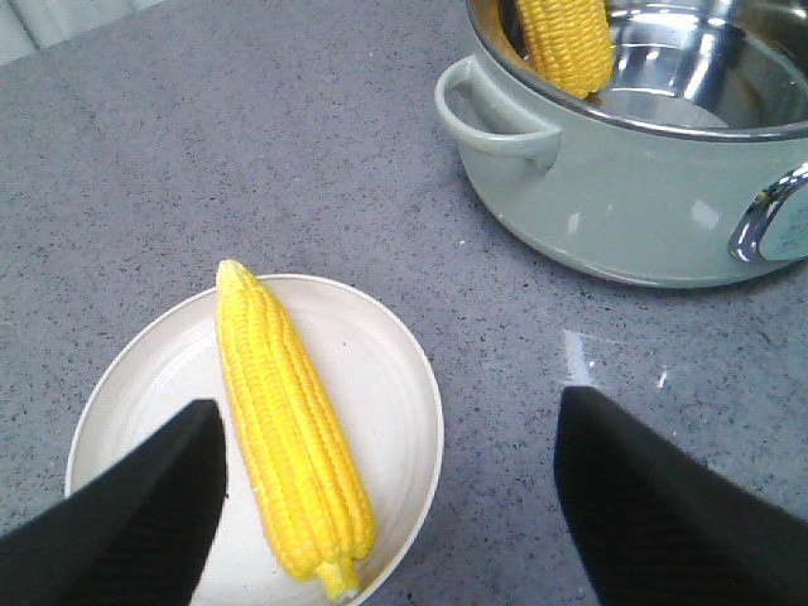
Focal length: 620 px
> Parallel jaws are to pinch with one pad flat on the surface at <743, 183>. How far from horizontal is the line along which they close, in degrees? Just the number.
6
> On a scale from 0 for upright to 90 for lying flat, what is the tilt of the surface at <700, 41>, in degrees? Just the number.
56
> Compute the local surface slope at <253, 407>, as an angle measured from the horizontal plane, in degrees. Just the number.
16
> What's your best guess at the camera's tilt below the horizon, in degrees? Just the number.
58
